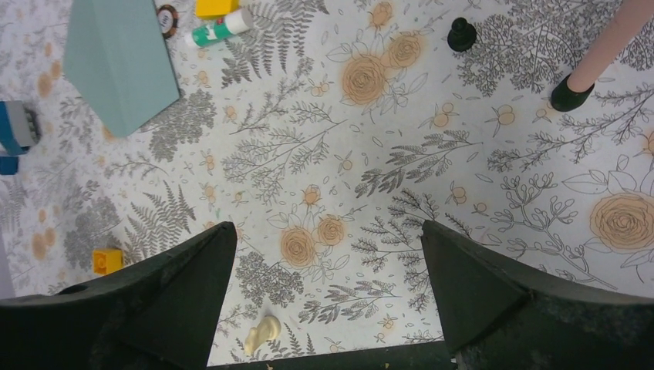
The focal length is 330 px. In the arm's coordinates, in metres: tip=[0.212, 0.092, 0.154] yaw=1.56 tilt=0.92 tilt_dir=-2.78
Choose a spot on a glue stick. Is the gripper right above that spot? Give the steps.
Glue stick: pixel (232, 25)
Going straight down, the gripper lands at: (407, 203)
Offset right in the image ≈ -0.171 m
Offset up in the image ≈ 0.177 m
Image right, in the arm's axes = (cos(yaw), sin(yaw)) = (cos(1.56), sin(1.56)) = (0.011, 1.000)
Image up, in the arm's axes = (-sin(yaw), cos(yaw)) = (-1.000, 0.011)
Move = offset right × image right + offset up × image up = -0.171 × (0.011, 1.000) + 0.177 × (-1.000, 0.011) = (-0.179, -0.169) m
New position = tip + move = (0.212, 0.092) + (-0.179, -0.169) = (0.033, -0.077) m
Length of the move = √((-0.179)² + (-0.169)²) = 0.246 m
Lined up (within 0.02 m)? 0.246 ≥ 0.02, so no
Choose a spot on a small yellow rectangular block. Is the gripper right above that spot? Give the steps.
Small yellow rectangular block: pixel (107, 257)
Going straight down, the gripper lands at: (407, 203)
Offset right in the image ≈ -0.391 m
Offset up in the image ≈ -0.081 m
Image right, in the arm's axes = (cos(yaw), sin(yaw)) = (cos(1.56), sin(1.56)) = (0.011, 1.000)
Image up, in the arm's axes = (-sin(yaw), cos(yaw)) = (-1.000, 0.011)
Move = offset right × image right + offset up × image up = -0.391 × (0.011, 1.000) + (-0.081) × (-1.000, 0.011) = (0.077, -0.392) m
New position = tip + move = (0.212, 0.092) + (0.077, -0.392) = (0.289, -0.300) m
Length of the move = √(0.077² + (-0.392)²) = 0.399 m
Lined up (within 0.02 m)? 0.399 ≥ 0.02, so no
